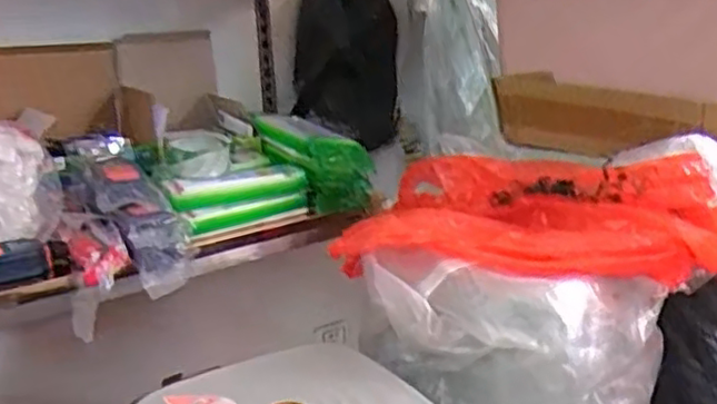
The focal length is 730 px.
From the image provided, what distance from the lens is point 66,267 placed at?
84.9cm

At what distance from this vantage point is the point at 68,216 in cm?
86.3

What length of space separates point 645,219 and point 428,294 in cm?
27.9

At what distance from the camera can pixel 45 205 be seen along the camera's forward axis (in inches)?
34.80

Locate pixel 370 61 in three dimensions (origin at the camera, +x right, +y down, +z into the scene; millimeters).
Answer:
(24, -249, 1333)

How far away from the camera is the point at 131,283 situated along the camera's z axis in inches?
34.95

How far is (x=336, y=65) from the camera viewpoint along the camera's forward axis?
52.05 inches

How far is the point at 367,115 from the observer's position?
4.621 feet

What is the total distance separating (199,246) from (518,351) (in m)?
0.432

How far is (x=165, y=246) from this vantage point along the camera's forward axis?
852 millimetres

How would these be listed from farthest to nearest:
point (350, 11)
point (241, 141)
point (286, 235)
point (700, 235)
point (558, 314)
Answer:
point (350, 11)
point (241, 141)
point (286, 235)
point (700, 235)
point (558, 314)

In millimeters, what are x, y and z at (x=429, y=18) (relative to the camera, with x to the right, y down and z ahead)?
(121, -303, 1235)

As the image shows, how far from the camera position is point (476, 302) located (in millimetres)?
756

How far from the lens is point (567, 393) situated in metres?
0.726

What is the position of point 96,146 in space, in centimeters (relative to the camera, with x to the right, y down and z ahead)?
(-33.8, -6.9, 97.7)

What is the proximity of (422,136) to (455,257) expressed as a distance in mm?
624

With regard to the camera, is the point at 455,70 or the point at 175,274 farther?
the point at 455,70

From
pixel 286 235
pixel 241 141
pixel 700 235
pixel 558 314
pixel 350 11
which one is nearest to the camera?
pixel 558 314

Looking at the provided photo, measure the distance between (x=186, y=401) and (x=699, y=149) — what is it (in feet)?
2.140

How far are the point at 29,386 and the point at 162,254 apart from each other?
0.407 m

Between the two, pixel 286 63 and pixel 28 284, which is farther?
pixel 286 63

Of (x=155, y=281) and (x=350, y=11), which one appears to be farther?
(x=350, y=11)

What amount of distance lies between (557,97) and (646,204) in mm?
282
